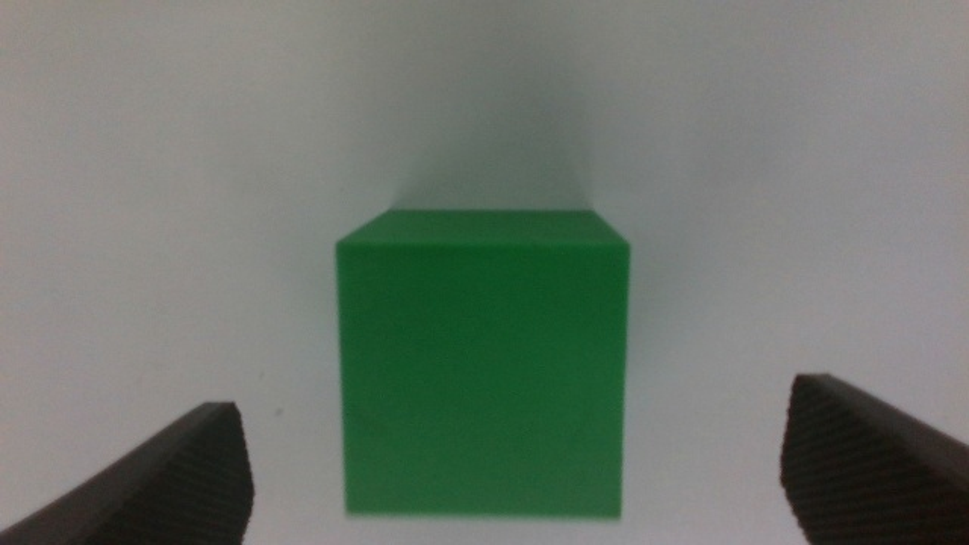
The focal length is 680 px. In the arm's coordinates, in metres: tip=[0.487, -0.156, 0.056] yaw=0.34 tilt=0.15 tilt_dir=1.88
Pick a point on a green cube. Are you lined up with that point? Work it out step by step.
Green cube: at (482, 292)
Spot straight below the gripper: (506, 447)
Offset right in the image ≈ -0.004 m
Offset up in the image ≈ 0.028 m
Image right, in the arm's axes = (cos(yaw), sin(yaw)) = (cos(0.34), sin(0.34)) = (0.943, 0.333)
Image up, in the arm's axes = (-sin(yaw), cos(yaw)) = (-0.333, 0.943)
Move = offset right * image right + offset up * image up = -0.004 * (0.943, 0.333) + 0.028 * (-0.333, 0.943) = (-0.013, 0.025) m
Goal = tip + move = (0.487, -0.156) + (-0.013, 0.025) = (0.474, -0.131) m
Length of the move = sqrt((-0.013)^2 + 0.025^2) = 0.028 m
Lined up (within 0.02 m)? 0.028 >= 0.02, so no
